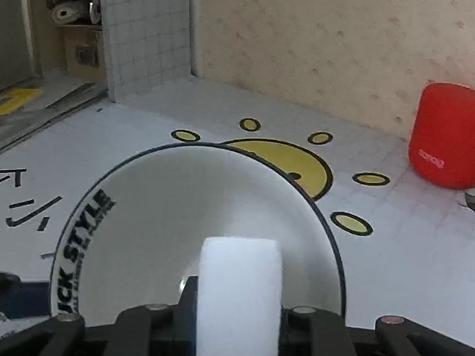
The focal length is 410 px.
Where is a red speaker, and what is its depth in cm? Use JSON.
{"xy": [457, 120], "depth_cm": 30.7}
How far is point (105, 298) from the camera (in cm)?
15.8
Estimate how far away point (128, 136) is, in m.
0.415
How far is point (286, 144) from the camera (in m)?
0.404
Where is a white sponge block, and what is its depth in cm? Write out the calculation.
Pixel: (240, 271)
Edges: (196, 319), (279, 322)
Apparent span = √((279 − 196)² + (322 − 319)²) = 83 px
Actual span ≈ 1.9 cm
Distance from the camera = focal length × actual span ÷ apparent span = 410 × 1.9 ÷ 83 = 9.4 cm
